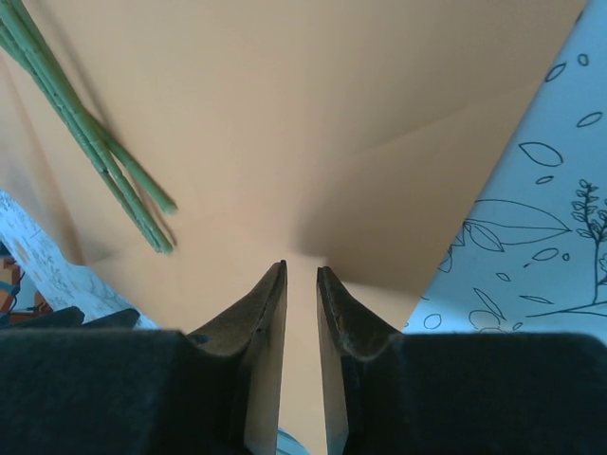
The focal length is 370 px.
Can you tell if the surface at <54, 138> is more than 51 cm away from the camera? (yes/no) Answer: No.
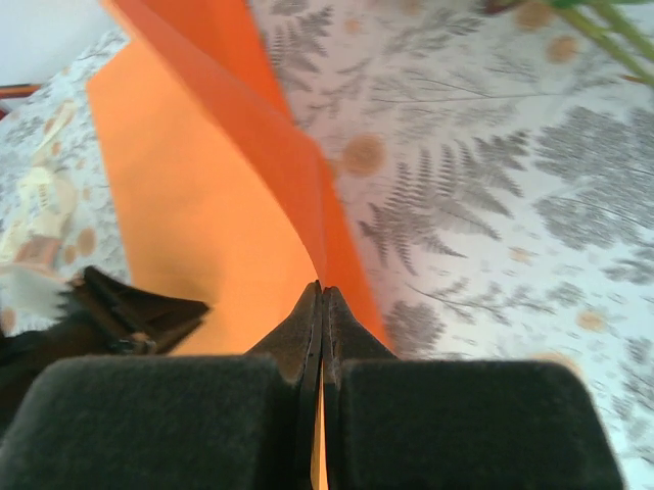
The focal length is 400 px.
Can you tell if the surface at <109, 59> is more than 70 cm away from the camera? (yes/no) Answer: No.
